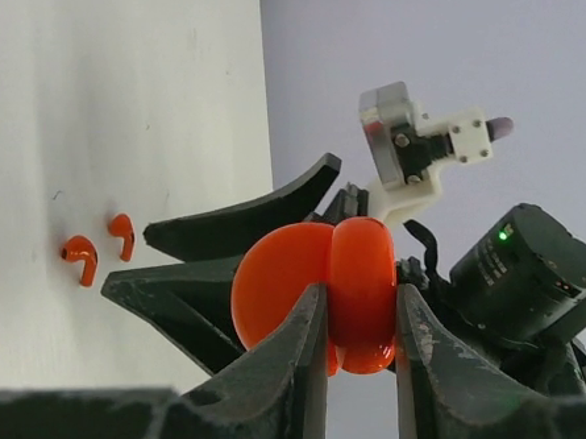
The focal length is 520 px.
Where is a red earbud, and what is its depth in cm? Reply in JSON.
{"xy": [79, 248], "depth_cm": 27.9}
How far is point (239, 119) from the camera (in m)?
0.627
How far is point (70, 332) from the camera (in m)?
0.280
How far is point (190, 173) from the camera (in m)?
0.464
